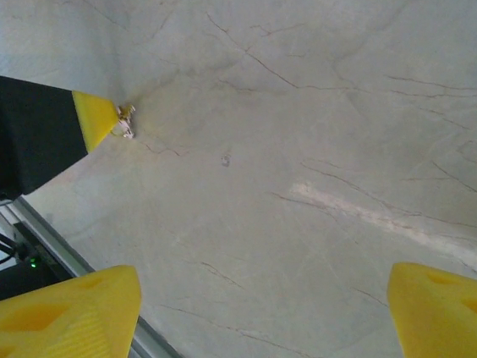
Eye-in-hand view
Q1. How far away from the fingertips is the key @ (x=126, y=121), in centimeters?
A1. 16.4 centimetres

